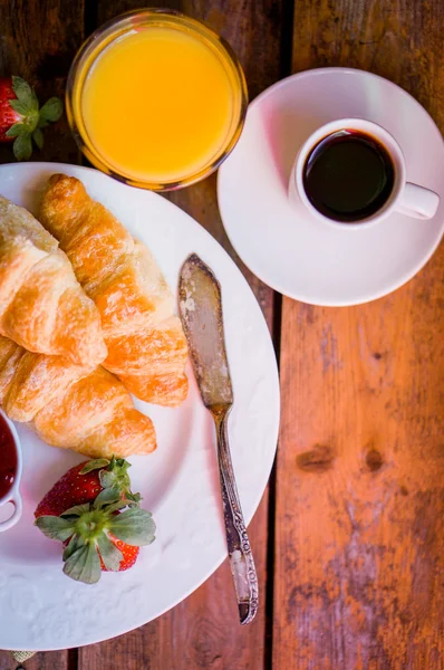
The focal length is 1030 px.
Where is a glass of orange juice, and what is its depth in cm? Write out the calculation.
Location: (155, 98)
Opposite edges: (86, 42), (227, 154)
Size in pixels = sqrt((227 - 86)**2 + (154 - 42)**2) = 180 px
Real size ~ 8.3 cm
Distance from the camera = focal length * real size / size in pixels = 1030 * 8.3 / 180 = 47.5 cm
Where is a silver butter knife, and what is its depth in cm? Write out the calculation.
Location: (219, 404)
Opposite edges: (192, 254), (249, 622)
Size in pixels = sqrt((249 - 192)**2 + (622 - 254)**2) = 372 px
Real size ~ 18.4 cm
Distance from the camera = focal length * real size / size in pixels = 1030 * 18.4 / 372 = 50.9 cm
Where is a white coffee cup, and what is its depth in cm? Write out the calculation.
Location: (399, 190)
Opposite edges: (298, 152), (438, 203)
Size in pixels = sqrt((438 - 298)**2 + (203 - 152)**2) = 149 px
Real size ~ 6.9 cm
Distance from the camera = focal length * real size / size in pixels = 1030 * 6.9 / 149 = 47.7 cm
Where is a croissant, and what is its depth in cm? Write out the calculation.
Location: (121, 293)
Opposite edges: (58, 174), (179, 402)
Size in pixels = sqrt((179 - 58)**2 + (402 - 174)**2) = 258 px
Real size ~ 12.2 cm
Distance from the camera = focal length * real size / size in pixels = 1030 * 12.2 / 258 = 48.7 cm
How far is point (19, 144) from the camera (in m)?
0.507
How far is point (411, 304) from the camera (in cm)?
53.6
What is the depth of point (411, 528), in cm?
54.2
